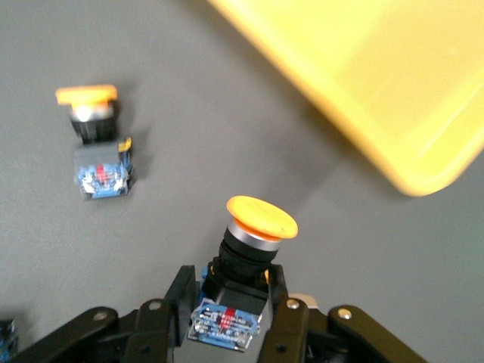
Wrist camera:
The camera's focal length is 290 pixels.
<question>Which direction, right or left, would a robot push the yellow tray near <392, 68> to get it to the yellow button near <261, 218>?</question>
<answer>left</answer>
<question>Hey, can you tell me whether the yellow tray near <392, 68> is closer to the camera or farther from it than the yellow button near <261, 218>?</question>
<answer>farther</answer>
